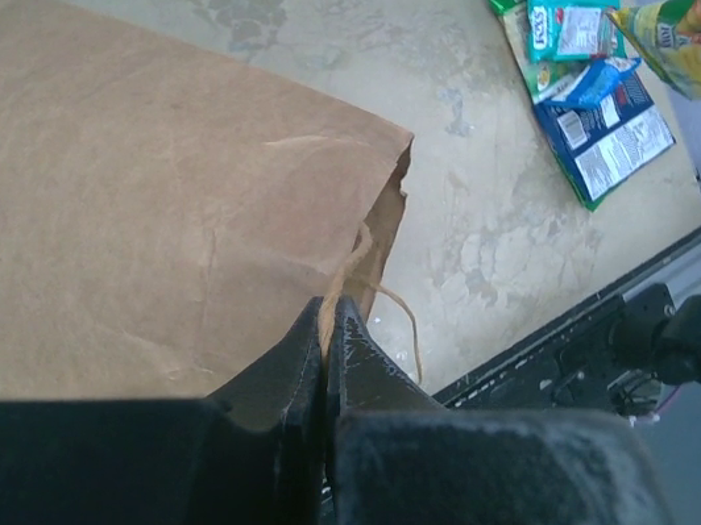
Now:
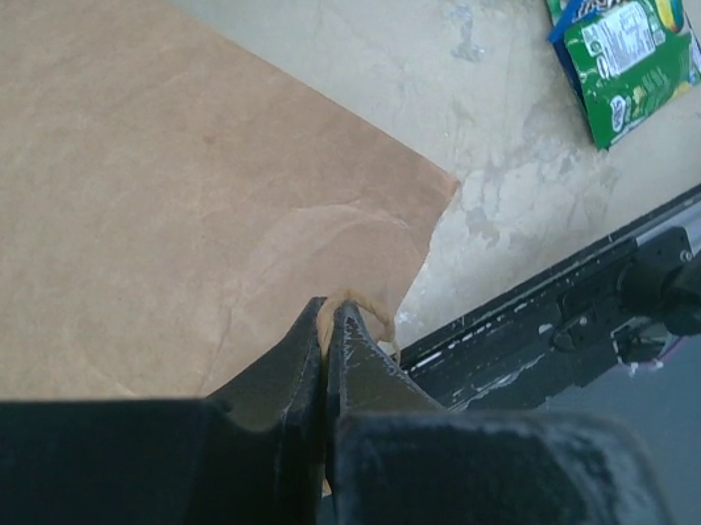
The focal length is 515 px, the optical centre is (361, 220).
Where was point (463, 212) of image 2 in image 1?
[462, 274]
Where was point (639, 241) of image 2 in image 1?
[626, 297]
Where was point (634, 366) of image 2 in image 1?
[632, 419]
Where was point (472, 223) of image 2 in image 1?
[471, 283]
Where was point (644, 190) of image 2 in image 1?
[626, 249]
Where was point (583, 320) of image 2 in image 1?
[580, 375]
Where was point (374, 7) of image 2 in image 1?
[376, 91]
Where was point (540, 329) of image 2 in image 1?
[541, 385]
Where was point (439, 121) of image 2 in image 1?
[437, 191]
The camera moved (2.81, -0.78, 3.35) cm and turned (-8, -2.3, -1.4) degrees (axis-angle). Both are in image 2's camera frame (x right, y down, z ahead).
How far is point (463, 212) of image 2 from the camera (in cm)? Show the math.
In image 1: (462, 274)
Lens distortion: small
Without the rotation = (462, 274) rotated by (8, 2.3, 1.4) degrees = (483, 205)
Disparity in x = 483 - 463 = 20 px
Pixels from centre = 483 - 361 = 122 px
Depth = (focal length * move right - pixels from centre * move ahead) / disparity = (515 * 2.81 - 122 * 3.35) / 20 = (1447.15 - 408.7) / 20 = 1038.45 / 20 = 51.9 cm
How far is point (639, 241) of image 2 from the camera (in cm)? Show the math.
In image 1: (626, 297)
Lens distortion: small
Without the rotation = (626, 297) rotated by (8, 2.3, 1.4) degrees = (648, 232)
Disparity in x = 648 - 639 = 9 px, too small to triangulate
Depth by eye: about 59.2 cm
